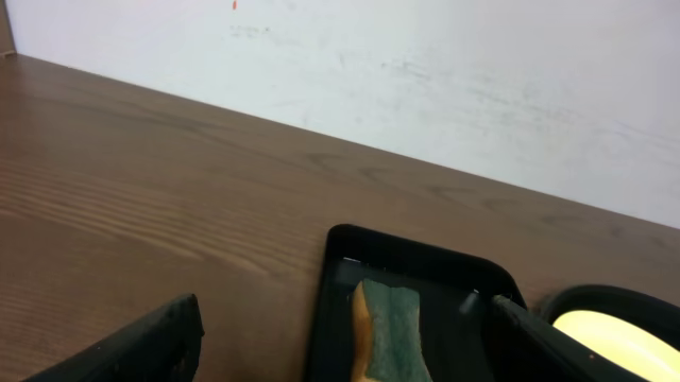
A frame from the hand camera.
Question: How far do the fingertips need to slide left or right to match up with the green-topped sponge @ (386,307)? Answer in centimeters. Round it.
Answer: Just about 4 cm to the right.

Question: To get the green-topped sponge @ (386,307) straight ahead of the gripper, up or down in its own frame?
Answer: Move the gripper down.

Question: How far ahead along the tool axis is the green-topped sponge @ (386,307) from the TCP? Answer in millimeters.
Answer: Looks like 137 mm.

